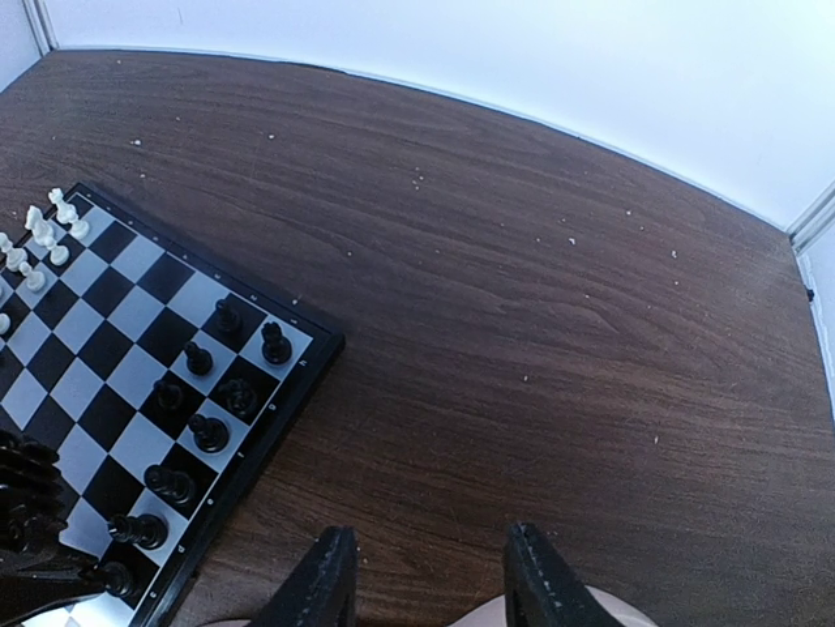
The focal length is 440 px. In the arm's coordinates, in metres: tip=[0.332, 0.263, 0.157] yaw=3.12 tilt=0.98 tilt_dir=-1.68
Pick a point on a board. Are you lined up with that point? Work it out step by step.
Board: at (91, 340)
Where the gripper would land if lowered straight down: (395, 555)
Error right in the image ≈ -0.201 m
Error up in the image ≈ 0.104 m
Image right, in the arm's axes = (cos(yaw), sin(yaw)) = (cos(3.12), sin(3.12)) = (-1.000, 0.022)
Image up, in the arm's axes = (-sin(yaw), cos(yaw)) = (-0.022, -1.000)
Move = error right × image right + error up × image up = -0.201 × (-1.000, 0.022) + 0.104 × (-0.022, -1.000) = (0.199, -0.108) m
Goal = tip + move = (0.332, 0.263) + (0.199, -0.108) = (0.531, 0.155) m
Length of the move = √(0.199² + (-0.108)²) = 0.226 m
Lined up (within 0.02 m)? 0.226 ≥ 0.02, so no
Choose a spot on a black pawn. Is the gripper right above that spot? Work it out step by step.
Black pawn: at (210, 431)
Where the gripper would land if lowered straight down: (395, 555)
Error right in the image ≈ -0.099 m
Error up in the image ≈ 0.055 m
Image right, in the arm's axes = (cos(yaw), sin(yaw)) = (cos(3.12), sin(3.12)) = (-1.000, 0.022)
Image up, in the arm's axes = (-sin(yaw), cos(yaw)) = (-0.022, -1.000)
Move = error right × image right + error up × image up = -0.099 × (-1.000, 0.022) + 0.055 × (-0.022, -1.000) = (0.098, -0.057) m
Goal = tip + move = (0.332, 0.263) + (0.098, -0.057) = (0.430, 0.206) m
Length of the move = √(0.098² + (-0.057)²) = 0.113 m
Lined up (within 0.02 m)? 0.113 ≥ 0.02, so no
